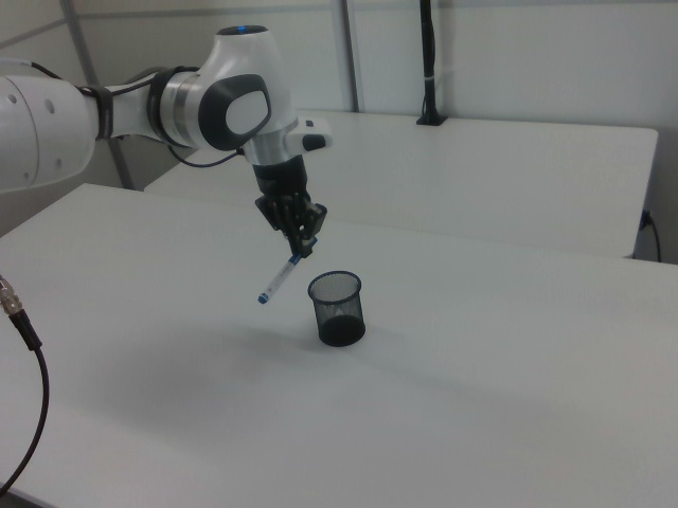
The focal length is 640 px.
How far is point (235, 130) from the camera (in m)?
0.798
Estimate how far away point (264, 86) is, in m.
0.832
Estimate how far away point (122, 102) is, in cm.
80.4
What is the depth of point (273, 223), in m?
1.020
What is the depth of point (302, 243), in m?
1.008
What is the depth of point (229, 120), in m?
0.787
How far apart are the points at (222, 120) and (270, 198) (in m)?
0.224
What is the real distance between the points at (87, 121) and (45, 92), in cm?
4.7
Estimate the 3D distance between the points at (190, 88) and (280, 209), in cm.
25.4
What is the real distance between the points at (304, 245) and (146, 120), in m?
0.306
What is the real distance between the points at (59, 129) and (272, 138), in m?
0.318
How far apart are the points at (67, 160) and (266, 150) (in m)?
0.308
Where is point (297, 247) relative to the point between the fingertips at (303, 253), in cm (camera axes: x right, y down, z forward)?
-1.0, -1.0, -0.3
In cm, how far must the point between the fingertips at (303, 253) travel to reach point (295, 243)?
2.2
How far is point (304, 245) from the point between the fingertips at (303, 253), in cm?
3.0
